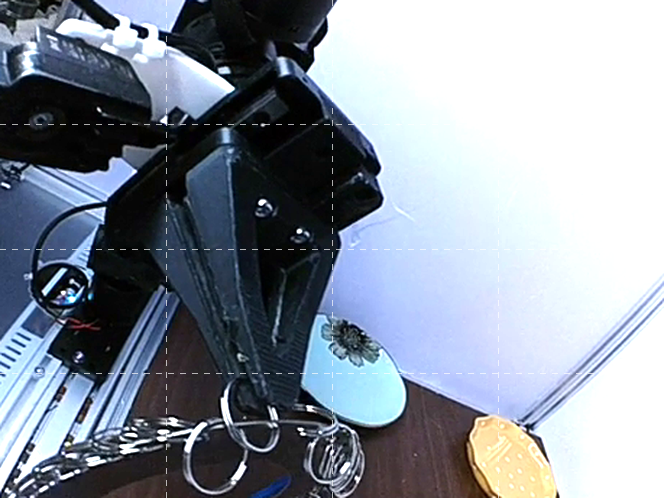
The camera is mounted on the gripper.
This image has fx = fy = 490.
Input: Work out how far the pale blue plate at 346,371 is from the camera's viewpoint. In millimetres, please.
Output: 681
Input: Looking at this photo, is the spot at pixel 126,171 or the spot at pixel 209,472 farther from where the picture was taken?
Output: spot at pixel 126,171
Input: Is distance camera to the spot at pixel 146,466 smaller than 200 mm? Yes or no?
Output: yes
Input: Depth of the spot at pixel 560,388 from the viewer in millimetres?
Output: 850
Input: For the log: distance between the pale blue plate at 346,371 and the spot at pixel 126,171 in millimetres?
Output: 447
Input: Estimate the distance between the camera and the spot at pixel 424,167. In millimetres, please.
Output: 666
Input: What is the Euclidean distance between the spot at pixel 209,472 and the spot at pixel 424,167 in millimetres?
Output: 587
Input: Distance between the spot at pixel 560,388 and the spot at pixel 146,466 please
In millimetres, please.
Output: 903
